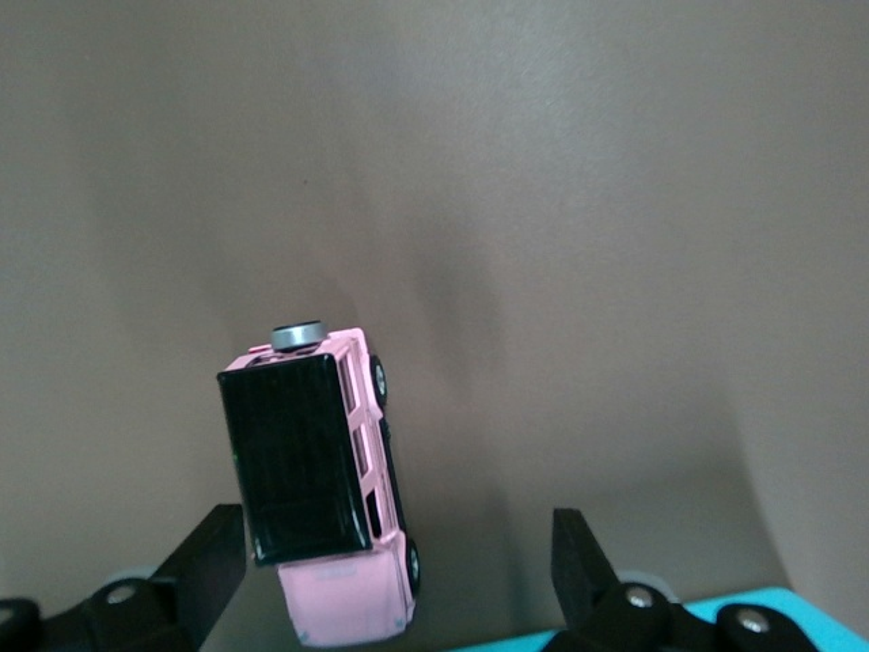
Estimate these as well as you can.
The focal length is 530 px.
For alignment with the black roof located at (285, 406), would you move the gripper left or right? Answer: Left
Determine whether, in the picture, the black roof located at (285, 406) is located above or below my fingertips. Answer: Above
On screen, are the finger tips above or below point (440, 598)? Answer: Above
